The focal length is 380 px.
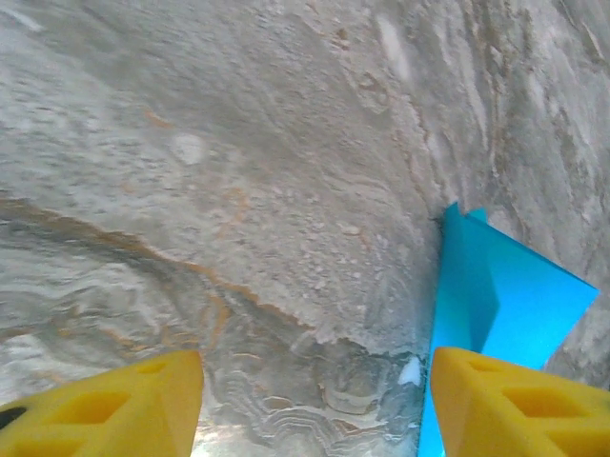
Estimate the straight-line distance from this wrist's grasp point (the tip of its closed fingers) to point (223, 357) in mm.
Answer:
66

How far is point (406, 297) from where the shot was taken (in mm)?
210

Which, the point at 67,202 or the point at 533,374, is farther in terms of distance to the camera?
the point at 67,202

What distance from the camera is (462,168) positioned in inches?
8.95

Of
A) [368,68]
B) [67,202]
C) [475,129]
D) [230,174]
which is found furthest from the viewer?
[475,129]

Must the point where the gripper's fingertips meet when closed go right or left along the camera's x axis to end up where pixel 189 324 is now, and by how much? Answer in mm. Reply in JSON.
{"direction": "left", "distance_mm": 45}

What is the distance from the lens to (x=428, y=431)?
0.767 feet

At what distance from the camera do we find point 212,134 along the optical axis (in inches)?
5.22

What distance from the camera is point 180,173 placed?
0.419 feet

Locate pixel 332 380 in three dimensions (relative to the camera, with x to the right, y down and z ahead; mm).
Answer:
(11, 75, 184)

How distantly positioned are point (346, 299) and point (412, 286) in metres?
0.050

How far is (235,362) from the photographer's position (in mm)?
150

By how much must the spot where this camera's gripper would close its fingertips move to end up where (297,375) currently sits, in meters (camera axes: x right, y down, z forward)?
(-0.007, 0.032, 0.077)

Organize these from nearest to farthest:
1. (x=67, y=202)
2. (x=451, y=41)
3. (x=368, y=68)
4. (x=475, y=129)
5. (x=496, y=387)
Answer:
1. (x=496, y=387)
2. (x=67, y=202)
3. (x=368, y=68)
4. (x=451, y=41)
5. (x=475, y=129)

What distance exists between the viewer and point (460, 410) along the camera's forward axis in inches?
2.98

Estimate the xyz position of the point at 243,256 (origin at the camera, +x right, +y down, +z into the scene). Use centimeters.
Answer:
(-2.6, 1.1, 14.6)

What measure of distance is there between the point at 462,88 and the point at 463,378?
19.1 cm

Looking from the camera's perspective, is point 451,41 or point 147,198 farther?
point 451,41

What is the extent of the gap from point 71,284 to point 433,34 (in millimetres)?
201

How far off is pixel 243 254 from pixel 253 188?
2.6 centimetres

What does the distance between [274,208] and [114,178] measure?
59 millimetres

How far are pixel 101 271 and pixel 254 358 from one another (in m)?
0.070

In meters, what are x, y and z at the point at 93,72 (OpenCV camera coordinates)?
(-0.064, -0.046, 0.109)

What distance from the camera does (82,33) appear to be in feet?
0.349

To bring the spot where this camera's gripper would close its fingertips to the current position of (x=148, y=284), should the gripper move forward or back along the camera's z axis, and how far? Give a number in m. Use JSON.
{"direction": "forward", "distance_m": 0.033}

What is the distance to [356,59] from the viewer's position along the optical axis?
0.167 metres

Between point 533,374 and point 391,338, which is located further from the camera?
point 391,338
